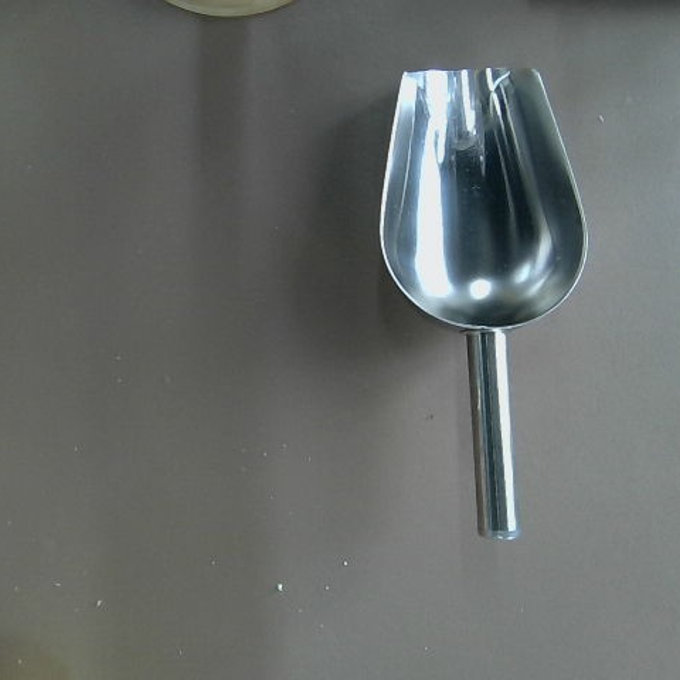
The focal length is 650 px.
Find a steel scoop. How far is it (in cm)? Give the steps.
Pixel: (480, 213)
Edge pixels: (483, 68), (483, 536)
Size in the image = 536 - 68 = 468 px
Actual size ≈ 23.2 cm
Distance from the camera = focal length * actual size / size in the image = 650 * 23.2 / 468 = 32.2 cm
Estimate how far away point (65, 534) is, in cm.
35.2
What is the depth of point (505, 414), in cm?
29.9
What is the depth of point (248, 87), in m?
0.356
